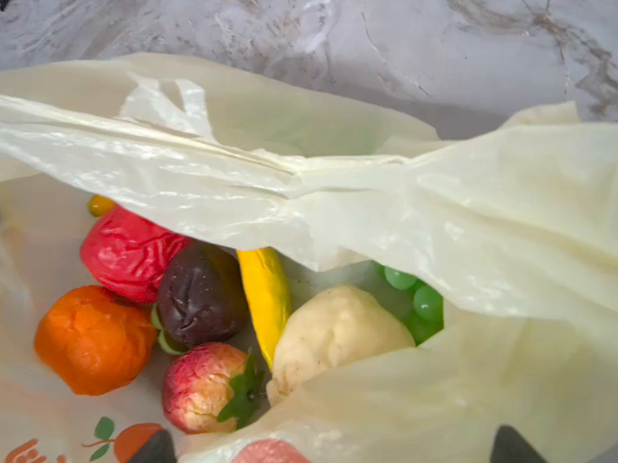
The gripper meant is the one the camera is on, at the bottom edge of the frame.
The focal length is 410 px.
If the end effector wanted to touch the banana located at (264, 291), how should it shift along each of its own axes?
43 mm to the left, 56 mm down, 136 mm forward
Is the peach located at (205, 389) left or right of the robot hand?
left
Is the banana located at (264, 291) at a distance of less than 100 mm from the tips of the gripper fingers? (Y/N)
N
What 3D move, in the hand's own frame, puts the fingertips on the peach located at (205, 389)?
72 mm to the left, 91 mm down, 99 mm forward
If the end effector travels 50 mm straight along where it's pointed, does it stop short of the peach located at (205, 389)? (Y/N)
Y
